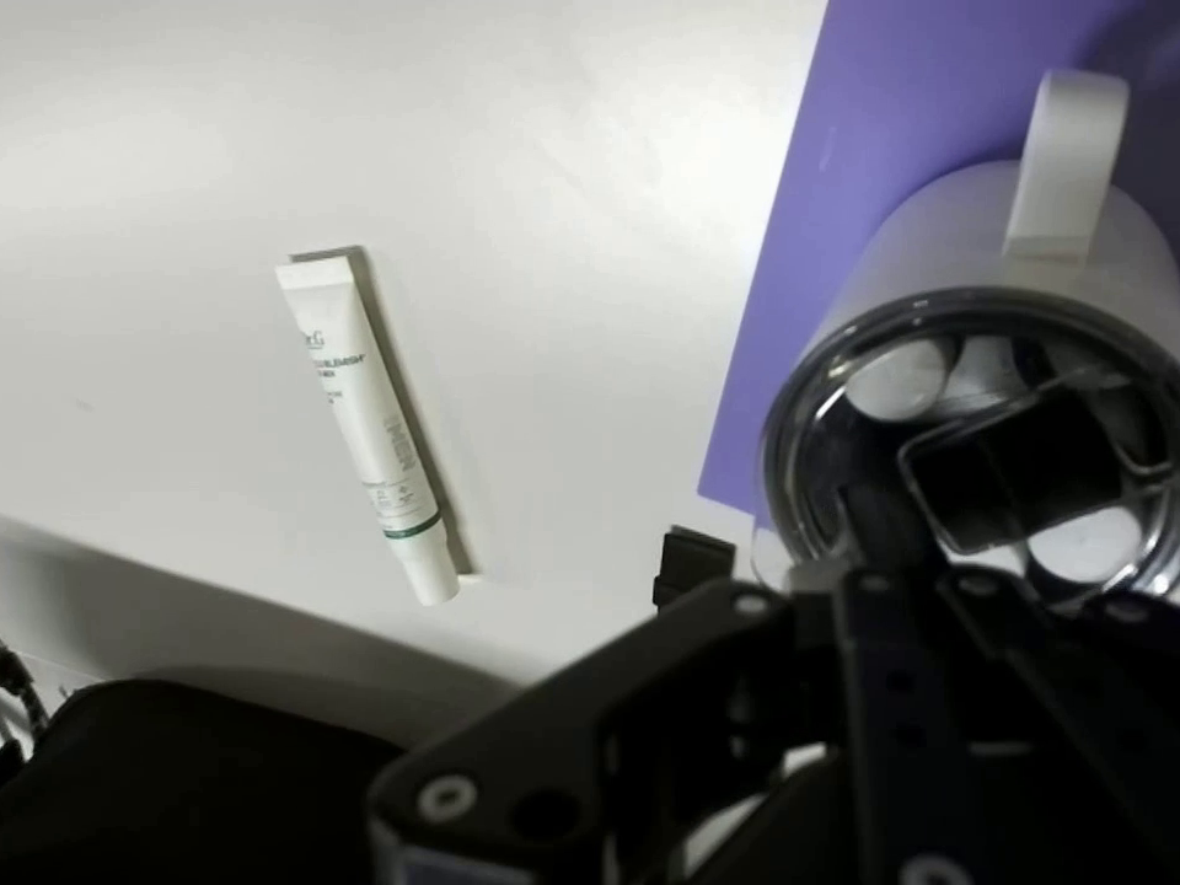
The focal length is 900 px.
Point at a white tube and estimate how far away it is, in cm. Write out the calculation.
Position in the image: (314, 280)
Opposite edges: (309, 262), (444, 600)
Span in pixels = sqrt((444 - 309)^2 + (600 - 262)^2) = 364 px
True span ≈ 14.2 cm
Depth = focal length * true span / span in pixels = 900 * 14.2 / 364 = 35.1 cm
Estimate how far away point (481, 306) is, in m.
0.311
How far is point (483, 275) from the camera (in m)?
0.305
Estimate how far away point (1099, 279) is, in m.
0.155
